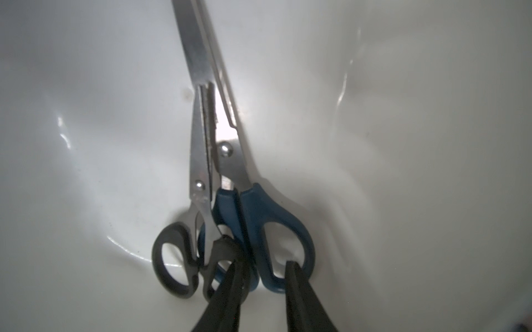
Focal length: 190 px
Where do I need to move, side to side and up and down, to be pointing at the dark blue scissors (centimetres)? Reply in plain English.
That's 1.0cm left and 2.9cm up.
Where do I need to move, side to side and up and down, to be pointing at the dark blue handle near (261, 210) (centimetres)? Reply in plain English.
That's 0.2cm left and 2.8cm up.
Estimate the distance from the camera to the dark blue scissors. (Unit: centimetres) Reply in plain English.
9.3cm, roughly.
